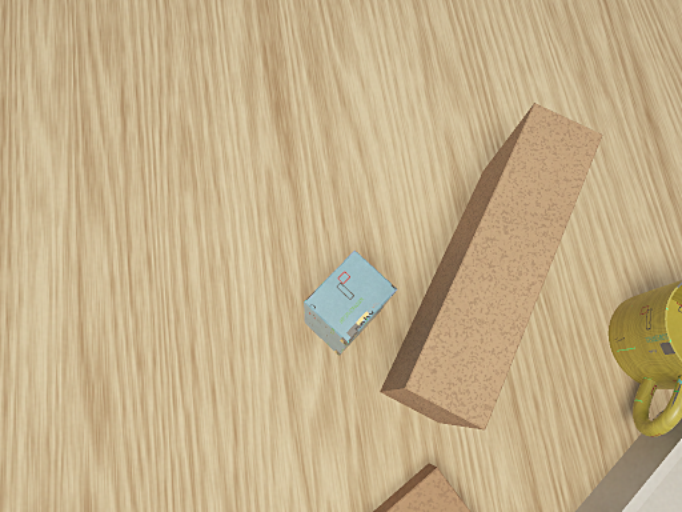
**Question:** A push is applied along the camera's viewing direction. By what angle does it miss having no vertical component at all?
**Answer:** 74°

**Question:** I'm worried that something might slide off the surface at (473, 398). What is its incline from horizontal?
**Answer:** 0°

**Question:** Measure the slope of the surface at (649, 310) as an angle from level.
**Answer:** 89°

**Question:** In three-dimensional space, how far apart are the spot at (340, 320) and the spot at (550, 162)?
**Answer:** 161 mm

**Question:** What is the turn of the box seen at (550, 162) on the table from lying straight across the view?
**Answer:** 63°

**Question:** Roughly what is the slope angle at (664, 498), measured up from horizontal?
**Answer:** 0°

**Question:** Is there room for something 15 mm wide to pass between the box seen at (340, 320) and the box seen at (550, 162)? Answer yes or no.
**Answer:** yes

